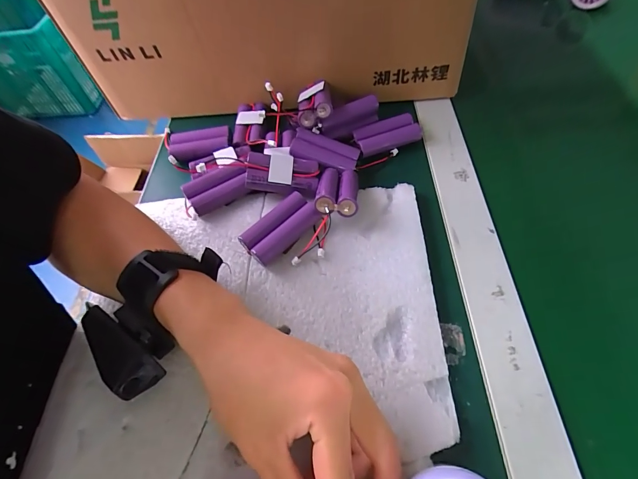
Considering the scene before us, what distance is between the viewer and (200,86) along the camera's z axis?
0.394 meters

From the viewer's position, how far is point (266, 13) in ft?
1.146

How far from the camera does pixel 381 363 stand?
0.238m

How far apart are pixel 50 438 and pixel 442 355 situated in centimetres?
26.9

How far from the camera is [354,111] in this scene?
14.45 inches

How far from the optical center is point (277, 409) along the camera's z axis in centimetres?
17.2

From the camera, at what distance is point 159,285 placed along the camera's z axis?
222mm

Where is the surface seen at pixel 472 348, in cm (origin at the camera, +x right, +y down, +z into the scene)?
(11.0, 7.9, 24.9)

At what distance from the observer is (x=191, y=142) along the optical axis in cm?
38.1

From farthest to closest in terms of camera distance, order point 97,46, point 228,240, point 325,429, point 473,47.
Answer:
point 473,47 > point 97,46 > point 228,240 > point 325,429

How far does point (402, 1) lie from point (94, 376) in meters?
0.439

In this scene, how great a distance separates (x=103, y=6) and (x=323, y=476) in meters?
0.414

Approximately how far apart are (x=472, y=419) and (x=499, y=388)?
1.13 inches

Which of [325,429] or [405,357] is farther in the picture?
[405,357]

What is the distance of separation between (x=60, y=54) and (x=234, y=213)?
167.7 cm

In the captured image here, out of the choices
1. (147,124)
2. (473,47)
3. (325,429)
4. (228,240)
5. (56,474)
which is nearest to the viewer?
(325,429)

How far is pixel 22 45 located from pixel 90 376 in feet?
6.017

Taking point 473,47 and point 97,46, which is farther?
point 473,47

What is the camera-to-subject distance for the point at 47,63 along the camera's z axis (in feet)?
4.839

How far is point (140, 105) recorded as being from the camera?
41.5cm

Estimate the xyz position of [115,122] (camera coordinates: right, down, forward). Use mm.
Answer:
(-996, -570, 1688)

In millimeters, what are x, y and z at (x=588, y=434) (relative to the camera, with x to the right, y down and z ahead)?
(520, 376, 667)

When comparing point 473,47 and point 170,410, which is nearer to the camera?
point 170,410
